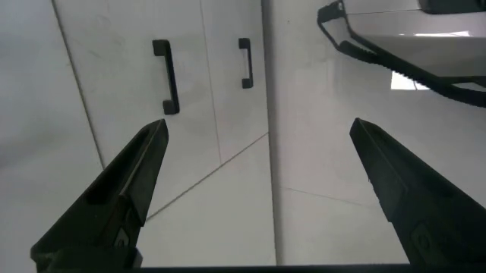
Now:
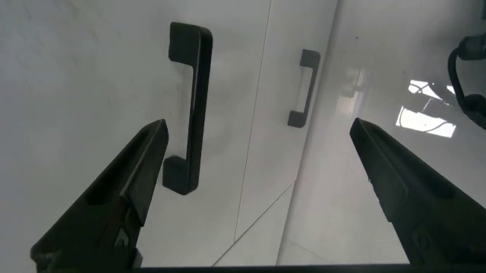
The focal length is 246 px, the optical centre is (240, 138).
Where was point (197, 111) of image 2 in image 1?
[172, 76]
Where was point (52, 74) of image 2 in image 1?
[117, 66]
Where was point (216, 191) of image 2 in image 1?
[197, 125]
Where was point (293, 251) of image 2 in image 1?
[288, 194]
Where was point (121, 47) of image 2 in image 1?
[136, 54]
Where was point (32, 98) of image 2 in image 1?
[112, 74]
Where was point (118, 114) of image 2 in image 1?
[140, 80]
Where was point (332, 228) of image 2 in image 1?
[311, 167]
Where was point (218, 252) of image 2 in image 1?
[207, 167]
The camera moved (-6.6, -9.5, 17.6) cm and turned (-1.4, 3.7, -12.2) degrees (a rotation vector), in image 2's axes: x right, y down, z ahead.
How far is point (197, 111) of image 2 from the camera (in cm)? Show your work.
Match in image 1: (172, 76)
Lens distortion: small
Corrected for the turn = (172, 76) rotated by (1.4, -3.7, 12.2) degrees = (170, 53)
Disparity in y = 53 - 111 = -58 px
Pixels from centre = 53 - 138 = -85 px
Depth = (focal length * move down - pixels from centre * move ahead) / disparity = (246 * (-9.5) - (-85) * 17.6) / (-58) = (-2337 - (-1496)) / (-58) = -841 / (-58) = 14.5 cm
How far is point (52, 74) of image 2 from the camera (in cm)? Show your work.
Match in image 1: (117, 66)
Lens distortion: small
Corrected for the turn = (117, 66) rotated by (1.4, -3.7, 12.2) degrees = (115, 30)
Disparity in x = 115 - 52 = 63 px
Pixels from centre = 115 - 240 = -125 px
Depth = (focal length * move right - pixels from centre * move ahead) / disparity = (246 * (-6.6) - (-125) * 17.6) / 63 = (-1623.6 - (-2200)) / 63 = 576.4 / 63 = 9.1 cm
